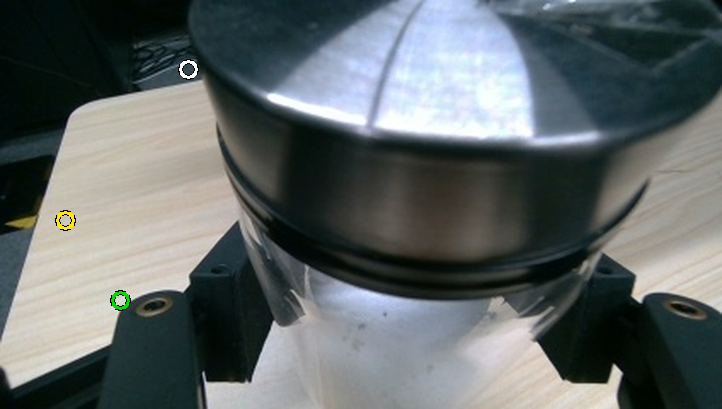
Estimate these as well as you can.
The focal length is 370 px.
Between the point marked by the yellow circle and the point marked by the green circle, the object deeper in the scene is the point marked by the yellow circle.
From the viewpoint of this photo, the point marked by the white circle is 1708 mm away.
